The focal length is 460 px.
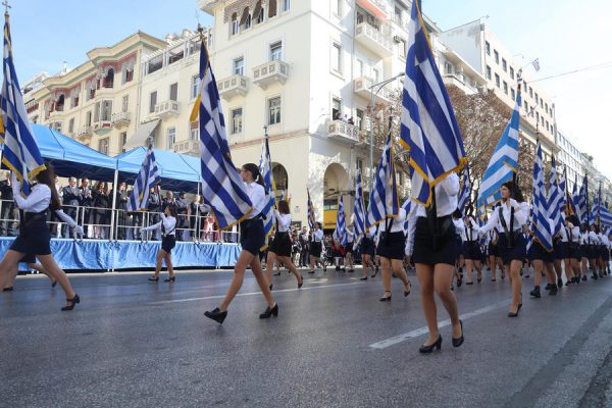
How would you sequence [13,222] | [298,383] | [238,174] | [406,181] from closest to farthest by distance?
[298,383] → [238,174] → [13,222] → [406,181]

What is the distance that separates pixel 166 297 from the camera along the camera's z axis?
8141 millimetres

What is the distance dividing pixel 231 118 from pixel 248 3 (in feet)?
24.9

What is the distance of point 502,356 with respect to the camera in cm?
416

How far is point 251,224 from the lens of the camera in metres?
5.72

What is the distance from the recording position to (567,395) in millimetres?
3127

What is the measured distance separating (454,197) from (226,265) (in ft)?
48.8

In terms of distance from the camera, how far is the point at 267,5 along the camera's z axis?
29766 mm

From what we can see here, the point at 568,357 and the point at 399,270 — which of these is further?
the point at 399,270

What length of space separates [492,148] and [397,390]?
27.5m

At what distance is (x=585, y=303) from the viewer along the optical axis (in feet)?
27.0

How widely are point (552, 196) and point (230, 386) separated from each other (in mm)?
10009

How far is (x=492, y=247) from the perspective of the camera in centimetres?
1412

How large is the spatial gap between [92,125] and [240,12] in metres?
18.7

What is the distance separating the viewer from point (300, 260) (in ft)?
74.9

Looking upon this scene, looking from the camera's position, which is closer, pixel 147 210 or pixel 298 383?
pixel 298 383

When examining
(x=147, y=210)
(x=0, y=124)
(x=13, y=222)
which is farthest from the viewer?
(x=147, y=210)

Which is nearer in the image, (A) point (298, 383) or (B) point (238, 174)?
(A) point (298, 383)

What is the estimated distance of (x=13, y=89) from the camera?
7.66m

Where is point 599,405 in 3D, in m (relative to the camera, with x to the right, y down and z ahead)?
(1.88, 1.29, 2.98)

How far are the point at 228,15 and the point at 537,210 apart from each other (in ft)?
90.7

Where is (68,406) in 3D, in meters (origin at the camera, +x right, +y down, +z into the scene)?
(-1.37, 1.17, 2.68)

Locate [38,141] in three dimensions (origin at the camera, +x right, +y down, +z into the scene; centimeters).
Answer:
(-792, -186, 1374)
